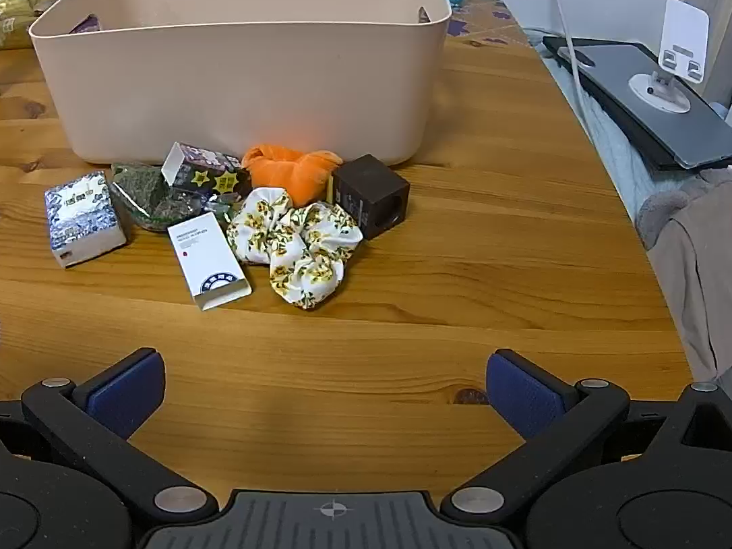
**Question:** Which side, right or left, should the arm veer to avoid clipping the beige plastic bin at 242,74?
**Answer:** right

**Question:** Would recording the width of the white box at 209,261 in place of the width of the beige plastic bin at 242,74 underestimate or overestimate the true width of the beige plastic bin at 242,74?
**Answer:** underestimate

